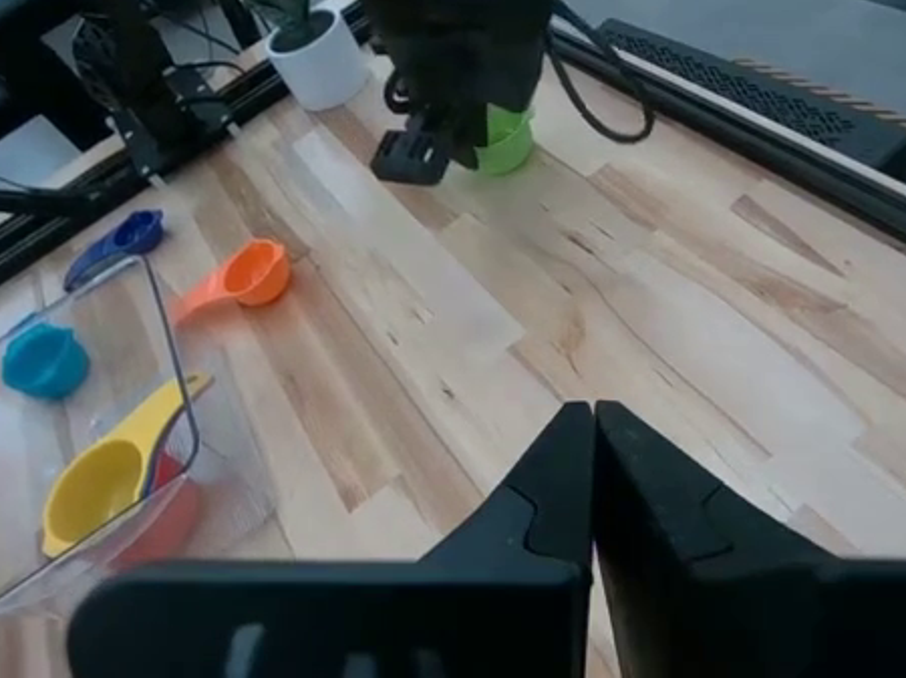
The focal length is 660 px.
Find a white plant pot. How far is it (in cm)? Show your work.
Position in the image: (323, 67)
Edge pixels: (284, 79), (358, 42)
Apparent size = √((358 − 284)² + (79 − 42)²) = 83 px
Real size ≈ 9.5 cm
Depth = focal length × real size ÷ apparent size = 660 × 9.5 ÷ 83 = 75.5 cm
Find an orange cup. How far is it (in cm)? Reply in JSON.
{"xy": [246, 282], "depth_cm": 60.3}
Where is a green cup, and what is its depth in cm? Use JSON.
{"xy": [510, 141], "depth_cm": 58.5}
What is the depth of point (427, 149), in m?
0.485
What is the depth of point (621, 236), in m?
0.524
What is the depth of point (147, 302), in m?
0.652
